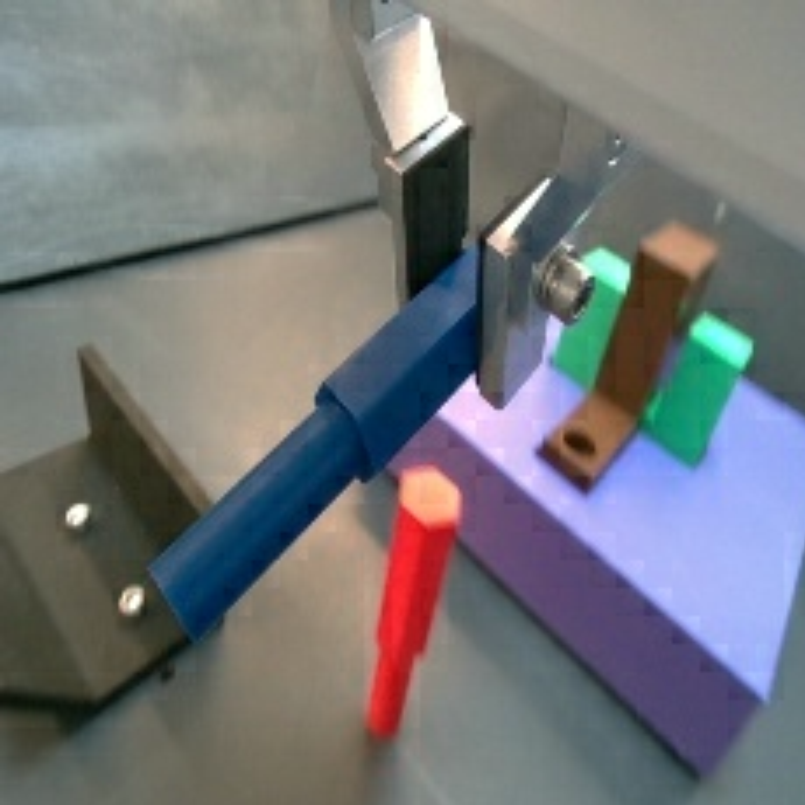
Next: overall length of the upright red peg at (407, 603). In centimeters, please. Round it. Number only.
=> 10
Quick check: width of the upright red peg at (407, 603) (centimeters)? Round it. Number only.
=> 2
